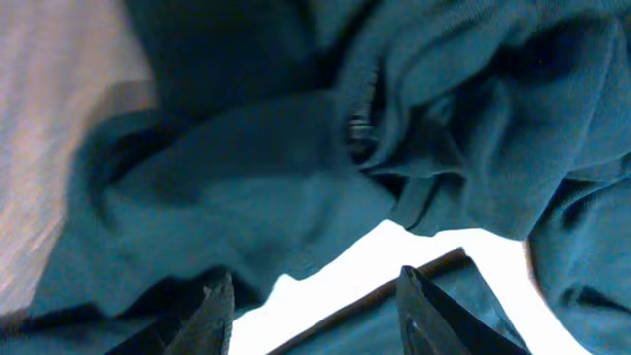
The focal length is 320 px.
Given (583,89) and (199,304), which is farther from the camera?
(583,89)

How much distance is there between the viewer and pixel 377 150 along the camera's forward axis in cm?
13.6

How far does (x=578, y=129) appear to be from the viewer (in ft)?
0.415

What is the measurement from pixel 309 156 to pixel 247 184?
3.0 cm

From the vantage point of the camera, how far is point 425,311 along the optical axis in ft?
0.224

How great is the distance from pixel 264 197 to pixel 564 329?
21.8cm

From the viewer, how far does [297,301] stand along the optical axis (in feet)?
0.608

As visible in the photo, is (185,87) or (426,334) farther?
(185,87)

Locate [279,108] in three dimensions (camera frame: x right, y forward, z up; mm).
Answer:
(-14, 137, 29)

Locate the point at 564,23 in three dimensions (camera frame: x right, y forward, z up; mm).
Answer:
(102, 128, 62)

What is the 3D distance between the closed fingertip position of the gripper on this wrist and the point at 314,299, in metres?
0.098

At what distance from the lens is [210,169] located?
0.142 m

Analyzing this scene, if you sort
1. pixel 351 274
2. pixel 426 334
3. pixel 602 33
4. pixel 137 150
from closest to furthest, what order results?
pixel 426 334, pixel 602 33, pixel 137 150, pixel 351 274

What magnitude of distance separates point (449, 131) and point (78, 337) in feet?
0.715

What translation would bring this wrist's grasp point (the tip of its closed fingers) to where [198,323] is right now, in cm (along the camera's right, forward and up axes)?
(-2.5, -2.4, 0.2)

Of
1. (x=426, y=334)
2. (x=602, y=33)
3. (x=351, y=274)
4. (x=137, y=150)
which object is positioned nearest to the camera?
(x=426, y=334)

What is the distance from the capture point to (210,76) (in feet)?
0.478

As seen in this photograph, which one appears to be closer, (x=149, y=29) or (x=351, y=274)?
(x=149, y=29)

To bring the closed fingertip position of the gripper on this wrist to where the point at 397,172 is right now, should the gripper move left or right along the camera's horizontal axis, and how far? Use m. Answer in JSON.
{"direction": "right", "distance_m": 0.037}

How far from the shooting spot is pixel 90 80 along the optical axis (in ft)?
0.483

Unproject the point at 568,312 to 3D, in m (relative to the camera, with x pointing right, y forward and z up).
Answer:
(0.154, 0.191, -0.082)

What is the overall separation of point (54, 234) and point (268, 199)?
117 mm

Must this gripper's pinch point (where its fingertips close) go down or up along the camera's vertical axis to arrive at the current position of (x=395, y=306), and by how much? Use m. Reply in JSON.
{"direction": "down", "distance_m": 0.043}

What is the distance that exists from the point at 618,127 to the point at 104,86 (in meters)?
0.225

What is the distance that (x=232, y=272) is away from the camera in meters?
0.165

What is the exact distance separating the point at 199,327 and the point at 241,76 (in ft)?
0.349

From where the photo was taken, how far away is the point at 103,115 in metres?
0.152
